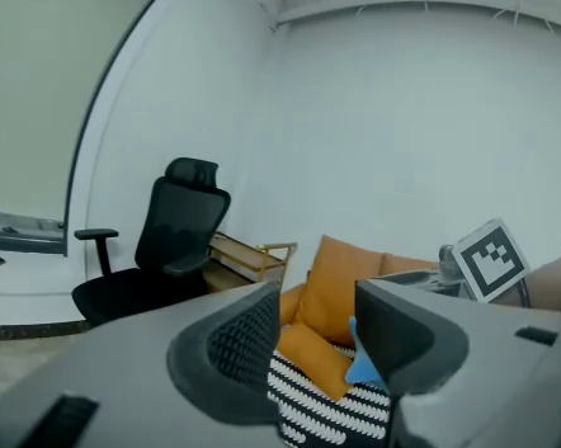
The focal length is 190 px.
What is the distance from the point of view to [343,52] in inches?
40.52

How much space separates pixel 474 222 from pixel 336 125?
0.982 m

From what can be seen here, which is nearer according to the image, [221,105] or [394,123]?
[394,123]

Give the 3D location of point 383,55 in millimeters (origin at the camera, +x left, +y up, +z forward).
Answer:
(-673, 1148, 871)

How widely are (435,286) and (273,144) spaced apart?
135.5cm

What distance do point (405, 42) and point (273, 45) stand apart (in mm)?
1172

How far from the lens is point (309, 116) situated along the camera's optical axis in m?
1.177

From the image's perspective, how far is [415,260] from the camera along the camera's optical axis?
782mm

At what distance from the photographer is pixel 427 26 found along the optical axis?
660 millimetres

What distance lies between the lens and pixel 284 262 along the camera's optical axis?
1.141 meters

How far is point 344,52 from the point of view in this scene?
1024 millimetres

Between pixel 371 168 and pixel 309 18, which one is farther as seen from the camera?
pixel 309 18

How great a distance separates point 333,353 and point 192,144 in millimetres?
1372

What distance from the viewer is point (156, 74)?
2.740 ft

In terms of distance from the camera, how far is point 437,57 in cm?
67.6

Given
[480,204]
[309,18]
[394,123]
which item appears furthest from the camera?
[309,18]

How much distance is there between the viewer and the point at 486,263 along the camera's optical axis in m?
0.119

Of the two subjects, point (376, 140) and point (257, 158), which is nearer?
point (376, 140)

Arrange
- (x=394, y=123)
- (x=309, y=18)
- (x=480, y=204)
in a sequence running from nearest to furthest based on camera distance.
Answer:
(x=480, y=204) < (x=394, y=123) < (x=309, y=18)

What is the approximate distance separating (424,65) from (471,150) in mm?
650

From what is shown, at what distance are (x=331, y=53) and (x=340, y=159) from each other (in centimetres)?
90.8

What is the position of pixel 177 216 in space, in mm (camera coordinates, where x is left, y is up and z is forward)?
(579, 29, 1048)

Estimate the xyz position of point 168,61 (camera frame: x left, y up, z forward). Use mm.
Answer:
(724, 915, 845)
